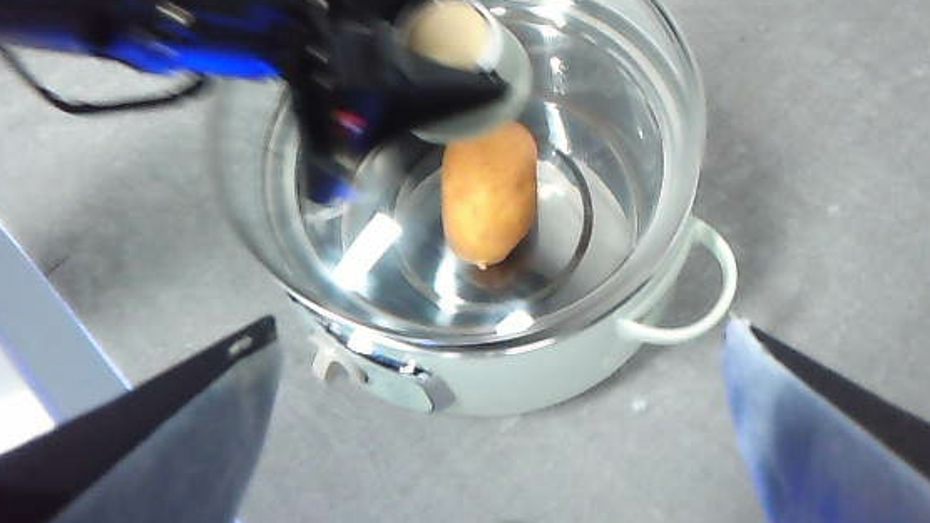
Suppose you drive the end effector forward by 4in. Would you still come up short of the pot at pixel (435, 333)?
Yes

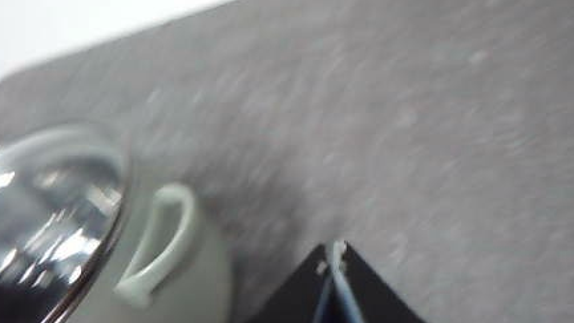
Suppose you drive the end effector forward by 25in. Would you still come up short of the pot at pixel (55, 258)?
No

